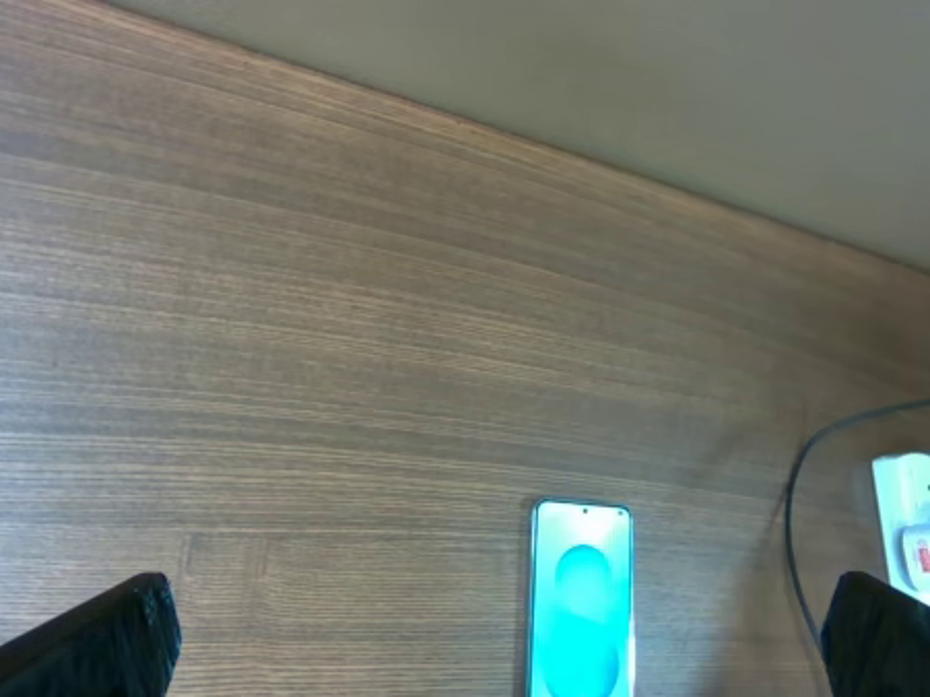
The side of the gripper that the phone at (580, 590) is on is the right.
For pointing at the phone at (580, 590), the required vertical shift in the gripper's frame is down.
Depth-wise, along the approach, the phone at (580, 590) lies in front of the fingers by 23 cm.
